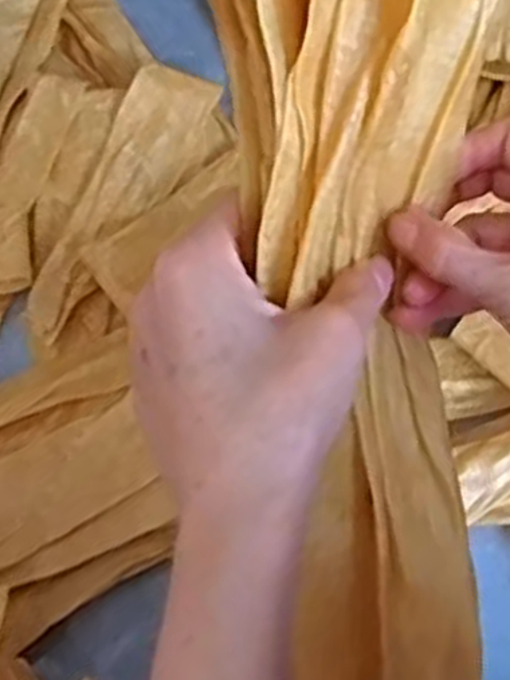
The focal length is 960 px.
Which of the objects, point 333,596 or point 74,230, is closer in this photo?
point 333,596

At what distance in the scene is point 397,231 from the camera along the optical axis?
34.9 cm

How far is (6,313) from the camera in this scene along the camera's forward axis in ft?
2.910

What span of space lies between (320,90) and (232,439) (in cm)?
11.1

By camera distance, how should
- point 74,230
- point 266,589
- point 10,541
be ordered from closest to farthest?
point 266,589, point 10,541, point 74,230

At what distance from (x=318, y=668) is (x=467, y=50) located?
23.5 centimetres

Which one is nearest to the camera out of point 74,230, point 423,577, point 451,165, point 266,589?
point 266,589

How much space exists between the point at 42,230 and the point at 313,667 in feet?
2.036

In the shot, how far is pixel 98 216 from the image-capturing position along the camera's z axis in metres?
0.920

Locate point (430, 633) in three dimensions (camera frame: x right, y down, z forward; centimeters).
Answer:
(7.1, 11.6, 39.9)

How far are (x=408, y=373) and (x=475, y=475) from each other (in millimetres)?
424

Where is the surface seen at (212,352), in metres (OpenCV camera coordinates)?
(-0.012, 0.003, 0.297)

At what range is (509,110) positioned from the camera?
3.192 ft

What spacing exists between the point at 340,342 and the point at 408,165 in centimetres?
7.9

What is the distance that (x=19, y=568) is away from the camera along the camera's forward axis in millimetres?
761

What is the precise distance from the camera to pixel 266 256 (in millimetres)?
318

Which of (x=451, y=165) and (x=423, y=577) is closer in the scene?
(x=451, y=165)

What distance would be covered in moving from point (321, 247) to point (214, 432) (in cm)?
7.1

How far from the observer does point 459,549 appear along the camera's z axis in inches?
15.78

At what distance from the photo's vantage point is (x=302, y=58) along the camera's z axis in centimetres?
29.0

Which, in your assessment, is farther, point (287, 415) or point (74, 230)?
point (74, 230)

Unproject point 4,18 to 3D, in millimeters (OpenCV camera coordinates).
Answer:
(-261, -337, 1001)

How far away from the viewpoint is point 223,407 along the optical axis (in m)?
0.292
